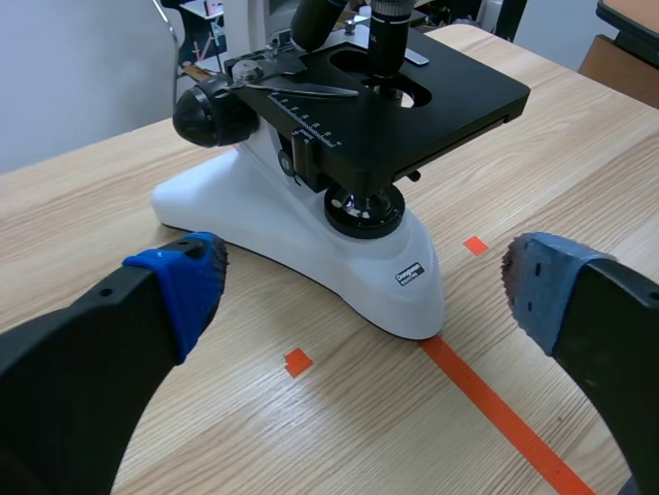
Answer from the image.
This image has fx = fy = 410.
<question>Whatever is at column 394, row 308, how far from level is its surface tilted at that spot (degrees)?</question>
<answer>around 69°</answer>
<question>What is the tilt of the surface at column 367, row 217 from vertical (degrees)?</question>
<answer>around 66°</answer>
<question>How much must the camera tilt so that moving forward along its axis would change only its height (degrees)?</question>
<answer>around 41°</answer>
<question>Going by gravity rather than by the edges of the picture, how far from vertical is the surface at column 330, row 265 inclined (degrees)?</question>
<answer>around 9°</answer>
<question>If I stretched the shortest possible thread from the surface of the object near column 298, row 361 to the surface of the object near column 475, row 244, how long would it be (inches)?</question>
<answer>around 7.8in</answer>
